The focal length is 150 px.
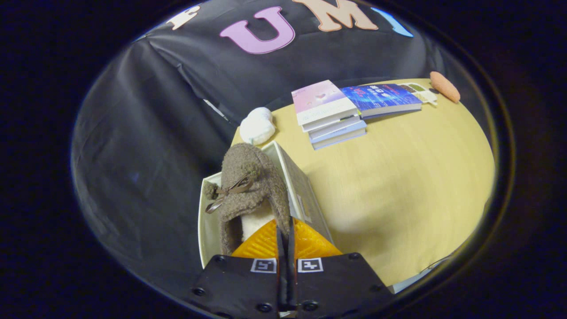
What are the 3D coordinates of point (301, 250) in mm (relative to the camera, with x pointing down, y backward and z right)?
(69, -86, 10)

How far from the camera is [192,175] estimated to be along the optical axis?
0.550 metres

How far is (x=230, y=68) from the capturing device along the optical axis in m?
0.529

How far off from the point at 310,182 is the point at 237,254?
1.017 feet

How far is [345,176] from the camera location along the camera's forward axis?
339 millimetres

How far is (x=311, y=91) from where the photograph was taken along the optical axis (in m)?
0.444

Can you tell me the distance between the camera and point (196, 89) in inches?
22.52

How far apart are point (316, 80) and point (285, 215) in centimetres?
76.0

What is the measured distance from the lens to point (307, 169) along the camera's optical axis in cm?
39.9

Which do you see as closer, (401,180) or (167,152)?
(401,180)

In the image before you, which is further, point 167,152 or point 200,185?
point 200,185

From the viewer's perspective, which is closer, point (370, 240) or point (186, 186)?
point (370, 240)

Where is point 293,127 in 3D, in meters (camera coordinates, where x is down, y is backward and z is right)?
(-0.157, -0.515, 0.021)

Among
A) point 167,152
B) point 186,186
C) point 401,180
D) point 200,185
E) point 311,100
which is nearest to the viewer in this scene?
point 401,180

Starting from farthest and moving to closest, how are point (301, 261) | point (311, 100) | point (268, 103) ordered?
point (268, 103) → point (311, 100) → point (301, 261)

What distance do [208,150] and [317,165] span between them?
1.900 ft

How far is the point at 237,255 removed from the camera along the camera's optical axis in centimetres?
7.5

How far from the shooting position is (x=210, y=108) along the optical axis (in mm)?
679

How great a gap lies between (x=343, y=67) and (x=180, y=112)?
84.7cm

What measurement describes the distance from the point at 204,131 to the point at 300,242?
0.759 meters

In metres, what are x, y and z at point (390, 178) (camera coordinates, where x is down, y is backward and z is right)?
(0.037, -0.280, 0.241)

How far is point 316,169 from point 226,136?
25.02 inches

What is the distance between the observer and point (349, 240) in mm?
251
